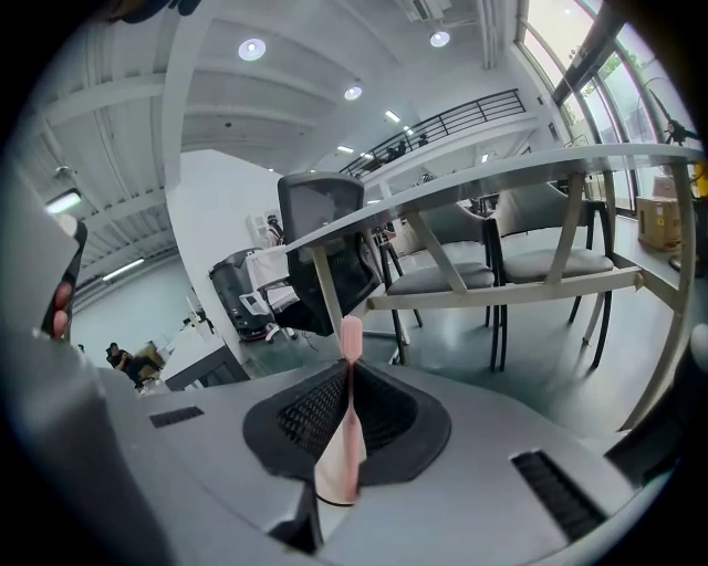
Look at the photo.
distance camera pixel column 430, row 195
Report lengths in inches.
7.7 in
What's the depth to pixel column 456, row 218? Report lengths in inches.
27.6 in
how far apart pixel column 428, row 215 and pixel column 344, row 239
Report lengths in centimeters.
45.5 cm
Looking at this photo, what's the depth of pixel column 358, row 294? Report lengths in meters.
0.756 m
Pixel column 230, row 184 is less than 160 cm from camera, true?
no
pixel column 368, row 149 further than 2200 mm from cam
yes
